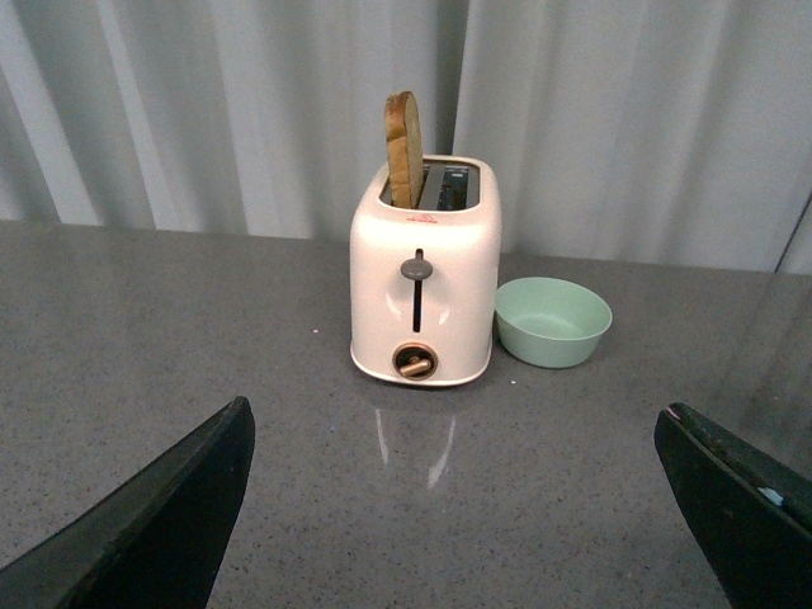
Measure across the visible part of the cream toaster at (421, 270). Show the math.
Physical size ~ 12.1 cm
Endpoints: (350, 270), (496, 270)
Apparent size = 496 - 350 = 146 px
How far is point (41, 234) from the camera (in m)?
0.776
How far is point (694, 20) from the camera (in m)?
0.568
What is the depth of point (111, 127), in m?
0.708
